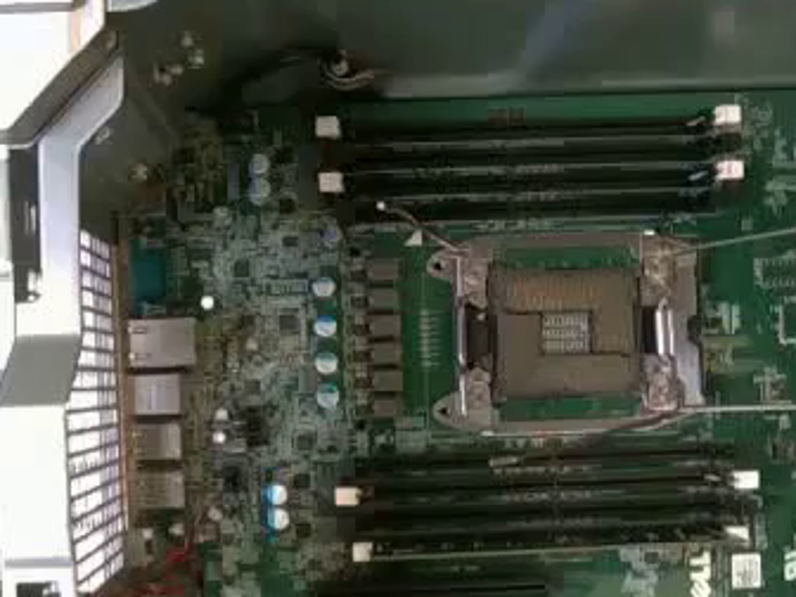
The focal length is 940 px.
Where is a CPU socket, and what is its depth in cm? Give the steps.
Position in the image: (569, 349)
Opposite edges: (455, 337), (687, 329)
Size in pixels = sqrt((687 - 455)**2 + (337 - 329)**2) = 232 px
True size ~ 8.6 cm
Depth = focal length * true size / size in pixels = 940 * 8.6 / 232 = 34.8 cm
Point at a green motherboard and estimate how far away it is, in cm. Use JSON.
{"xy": [339, 332], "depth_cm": 35.5}
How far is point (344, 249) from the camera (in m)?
0.355
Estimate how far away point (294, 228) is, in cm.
35.5
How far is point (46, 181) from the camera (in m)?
0.221
